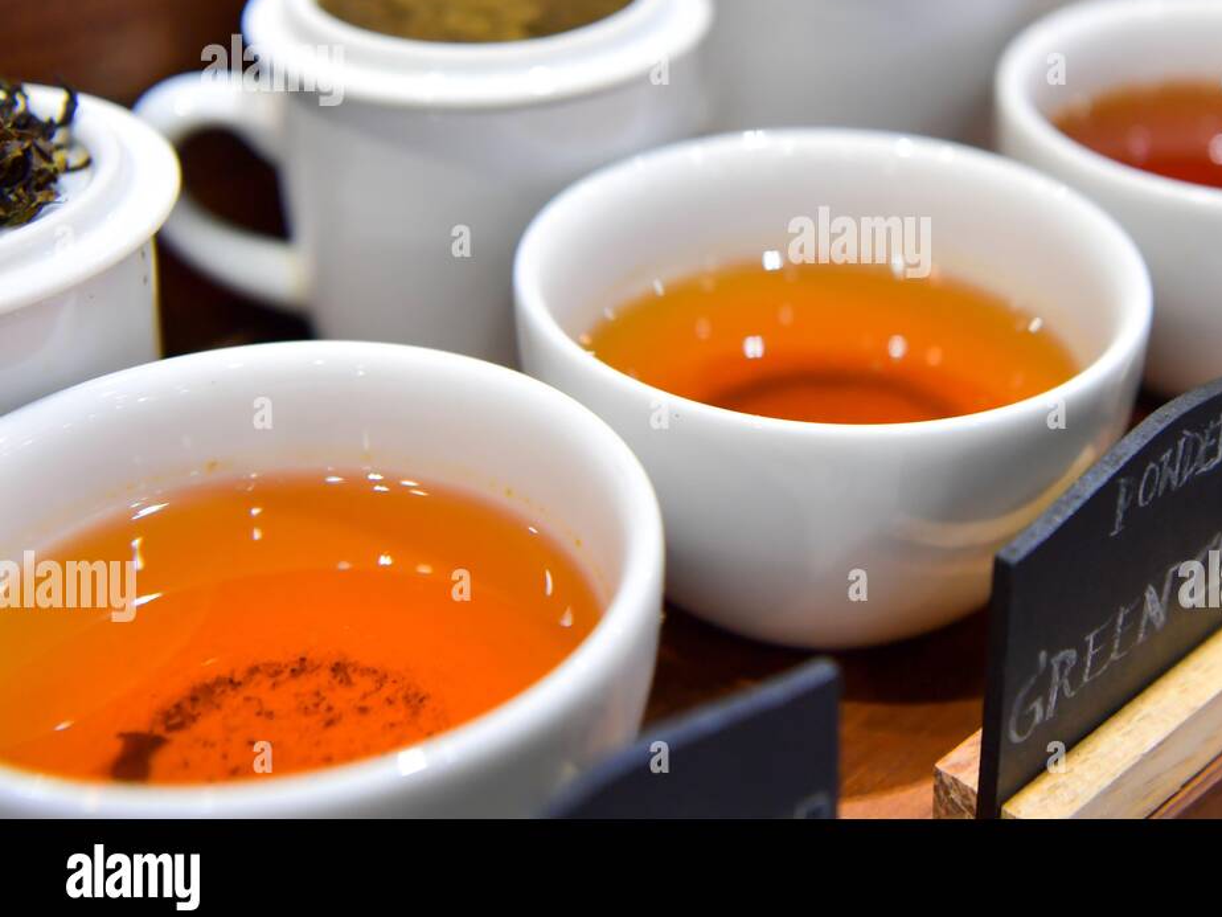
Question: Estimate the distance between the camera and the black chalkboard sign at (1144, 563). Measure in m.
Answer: About 0.388 meters

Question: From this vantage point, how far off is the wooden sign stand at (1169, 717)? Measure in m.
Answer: About 0.400 meters

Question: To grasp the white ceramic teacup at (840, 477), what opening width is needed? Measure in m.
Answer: About 0.096 meters

